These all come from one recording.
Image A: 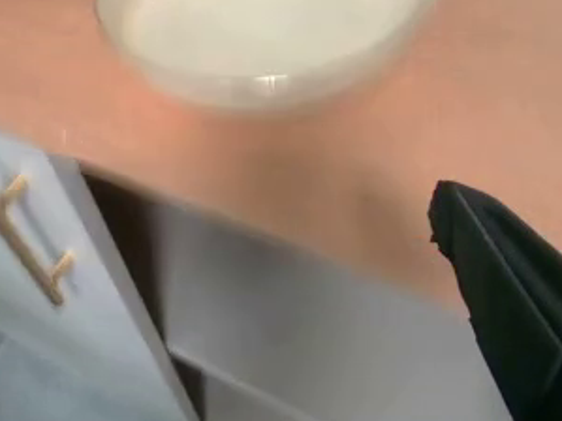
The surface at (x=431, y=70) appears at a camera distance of 217 millimetres.
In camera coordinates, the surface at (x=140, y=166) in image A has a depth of 198 millimetres.
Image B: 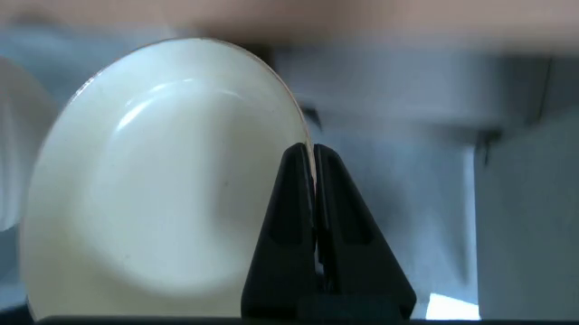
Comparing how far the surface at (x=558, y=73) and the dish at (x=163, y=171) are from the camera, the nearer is the dish at (x=163, y=171).
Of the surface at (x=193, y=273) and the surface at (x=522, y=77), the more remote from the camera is the surface at (x=522, y=77).
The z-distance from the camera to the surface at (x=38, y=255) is 139 millimetres.
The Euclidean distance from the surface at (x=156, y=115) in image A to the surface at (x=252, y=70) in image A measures 37 millimetres.
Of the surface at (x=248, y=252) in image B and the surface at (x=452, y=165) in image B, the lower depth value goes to the surface at (x=248, y=252) in image B.
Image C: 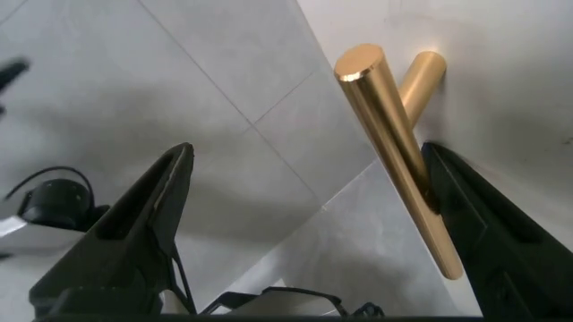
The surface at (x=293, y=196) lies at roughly 811 millimetres from the camera.
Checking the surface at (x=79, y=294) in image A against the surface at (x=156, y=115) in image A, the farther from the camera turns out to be the surface at (x=79, y=294) in image A.
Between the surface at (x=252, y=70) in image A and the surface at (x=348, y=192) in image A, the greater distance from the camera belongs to the surface at (x=252, y=70) in image A.
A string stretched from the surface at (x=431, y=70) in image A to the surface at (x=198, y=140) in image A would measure 81 millimetres.
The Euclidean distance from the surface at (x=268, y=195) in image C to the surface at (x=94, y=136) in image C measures 414 millimetres.
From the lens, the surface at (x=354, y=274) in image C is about 756 millimetres away.
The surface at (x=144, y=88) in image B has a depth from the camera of 164 millimetres.
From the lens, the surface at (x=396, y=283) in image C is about 687 millimetres away.
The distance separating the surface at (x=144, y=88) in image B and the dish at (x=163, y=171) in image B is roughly 48 millimetres.
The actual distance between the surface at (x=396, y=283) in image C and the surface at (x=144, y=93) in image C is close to 680 millimetres.
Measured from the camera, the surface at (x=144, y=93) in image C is 537 millimetres away.
